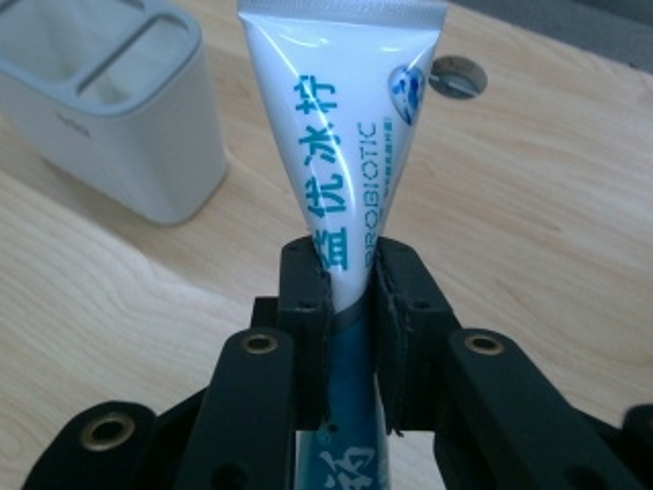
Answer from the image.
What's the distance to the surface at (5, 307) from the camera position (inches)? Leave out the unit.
10.6
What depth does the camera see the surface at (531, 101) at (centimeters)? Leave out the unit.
35.8
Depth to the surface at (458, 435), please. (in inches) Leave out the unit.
2.8
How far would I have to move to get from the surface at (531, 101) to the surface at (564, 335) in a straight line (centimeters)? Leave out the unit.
19.0
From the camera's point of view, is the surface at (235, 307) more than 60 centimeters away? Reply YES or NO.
NO
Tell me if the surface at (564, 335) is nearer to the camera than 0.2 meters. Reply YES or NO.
NO
